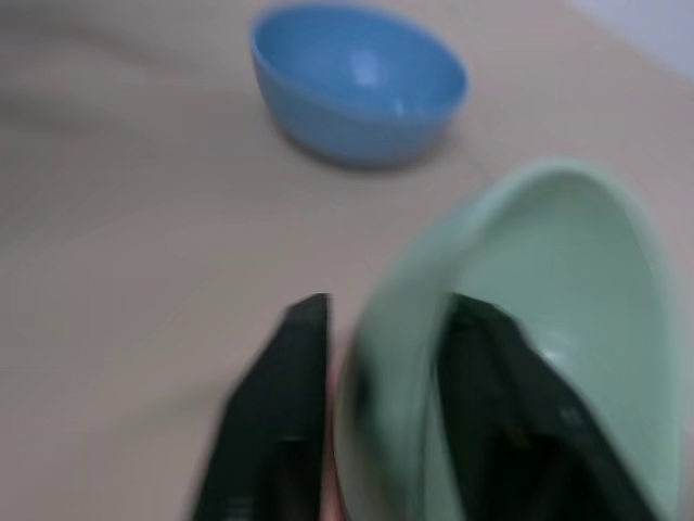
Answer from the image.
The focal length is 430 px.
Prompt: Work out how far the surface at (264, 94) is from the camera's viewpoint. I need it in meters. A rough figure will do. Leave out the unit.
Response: 0.26

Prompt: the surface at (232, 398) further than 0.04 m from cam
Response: Yes.

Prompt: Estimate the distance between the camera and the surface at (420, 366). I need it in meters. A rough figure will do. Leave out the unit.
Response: 0.08

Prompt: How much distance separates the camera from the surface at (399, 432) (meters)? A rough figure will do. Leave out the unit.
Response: 0.08

